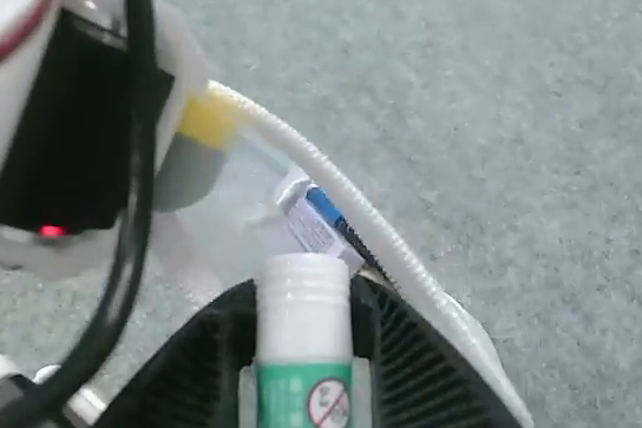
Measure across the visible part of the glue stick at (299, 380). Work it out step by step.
True size ≈ 2.1 cm
Opposite edges: (256, 380), (352, 380)
Apparent size = 352 - 256 = 96 px
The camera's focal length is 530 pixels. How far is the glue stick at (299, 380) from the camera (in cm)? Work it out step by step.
Depth = focal length · true size / apparent size = 530 · 2.1 / 96 = 11.6 cm
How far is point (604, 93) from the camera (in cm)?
40.3
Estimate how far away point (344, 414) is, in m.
0.116
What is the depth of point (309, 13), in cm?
44.2
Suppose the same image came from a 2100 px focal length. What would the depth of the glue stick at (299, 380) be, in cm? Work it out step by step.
Depth = focal length · true size / apparent size = 2100 · 2.1 / 96 = 45.9 cm
